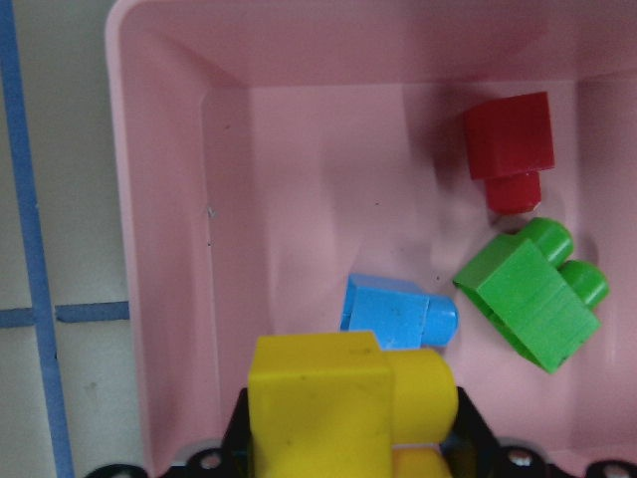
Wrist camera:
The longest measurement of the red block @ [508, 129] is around 5.9 centimetres.
